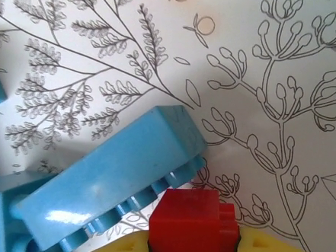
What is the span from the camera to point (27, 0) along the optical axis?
0.444ft

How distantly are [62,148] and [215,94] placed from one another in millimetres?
72

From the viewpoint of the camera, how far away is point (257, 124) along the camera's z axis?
110 mm

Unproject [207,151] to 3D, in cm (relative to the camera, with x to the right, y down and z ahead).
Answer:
(1.5, 1.0, 11.6)

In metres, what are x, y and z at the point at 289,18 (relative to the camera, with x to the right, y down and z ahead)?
(0.044, -0.038, 0.104)

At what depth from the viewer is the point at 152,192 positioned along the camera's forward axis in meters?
0.099

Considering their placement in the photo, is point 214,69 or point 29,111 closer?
point 214,69

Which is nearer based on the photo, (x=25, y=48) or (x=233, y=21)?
(x=233, y=21)

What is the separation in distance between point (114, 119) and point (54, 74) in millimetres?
35

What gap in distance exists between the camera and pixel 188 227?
0.250ft

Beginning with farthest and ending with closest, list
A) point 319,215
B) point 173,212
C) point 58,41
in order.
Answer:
point 58,41 > point 319,215 > point 173,212

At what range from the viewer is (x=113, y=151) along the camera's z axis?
9.3 centimetres

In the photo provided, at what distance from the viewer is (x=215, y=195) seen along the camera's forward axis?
9.7cm

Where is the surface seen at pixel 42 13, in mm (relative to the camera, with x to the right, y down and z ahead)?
(-55, -49, 134)

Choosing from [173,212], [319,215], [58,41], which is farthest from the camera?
[58,41]

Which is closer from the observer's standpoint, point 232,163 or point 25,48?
point 232,163

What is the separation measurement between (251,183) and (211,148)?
0.020 metres

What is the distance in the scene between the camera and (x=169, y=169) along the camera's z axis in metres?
0.089

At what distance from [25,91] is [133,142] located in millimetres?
75

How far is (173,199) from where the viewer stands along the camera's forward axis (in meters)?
0.094

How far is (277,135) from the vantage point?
0.353 ft
